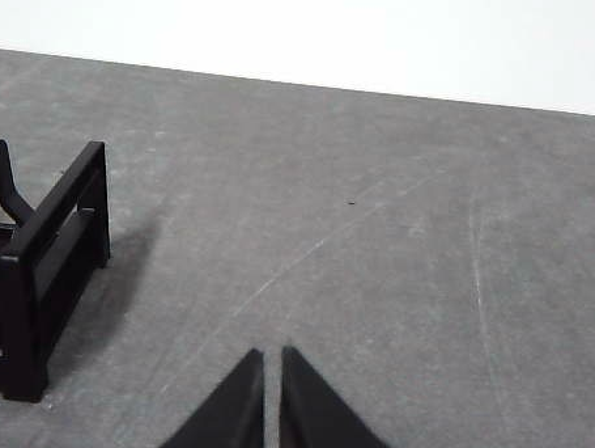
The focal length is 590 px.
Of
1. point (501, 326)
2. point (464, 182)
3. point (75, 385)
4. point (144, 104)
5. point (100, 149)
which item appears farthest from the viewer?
point (144, 104)

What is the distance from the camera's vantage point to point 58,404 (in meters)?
0.26

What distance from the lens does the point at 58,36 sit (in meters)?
0.68

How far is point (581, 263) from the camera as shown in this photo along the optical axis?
433 millimetres

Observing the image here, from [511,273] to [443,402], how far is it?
145 mm

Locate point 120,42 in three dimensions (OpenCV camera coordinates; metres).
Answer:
(-0.208, -0.214, 0.689)

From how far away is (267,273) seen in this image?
1.222 feet

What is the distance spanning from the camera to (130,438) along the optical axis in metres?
0.25

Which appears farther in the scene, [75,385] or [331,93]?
[331,93]

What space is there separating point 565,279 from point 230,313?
0.23m

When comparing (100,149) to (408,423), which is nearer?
(408,423)

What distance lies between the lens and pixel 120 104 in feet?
1.92

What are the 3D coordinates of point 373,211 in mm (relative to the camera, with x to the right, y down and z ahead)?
(59, -10, 460)

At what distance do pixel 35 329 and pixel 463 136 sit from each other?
0.49m

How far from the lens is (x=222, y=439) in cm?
8.4

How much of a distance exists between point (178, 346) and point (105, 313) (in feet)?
0.16

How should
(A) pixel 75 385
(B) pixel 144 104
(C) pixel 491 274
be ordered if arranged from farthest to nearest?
1. (B) pixel 144 104
2. (C) pixel 491 274
3. (A) pixel 75 385

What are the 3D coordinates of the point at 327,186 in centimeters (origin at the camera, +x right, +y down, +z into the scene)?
(2.5, -3.1, 48.6)

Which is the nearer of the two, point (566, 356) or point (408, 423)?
point (408, 423)

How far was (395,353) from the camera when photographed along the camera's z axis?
32.4 centimetres

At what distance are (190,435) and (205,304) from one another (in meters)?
0.26

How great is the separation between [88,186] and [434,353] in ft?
0.69

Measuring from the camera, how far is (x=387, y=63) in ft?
2.33
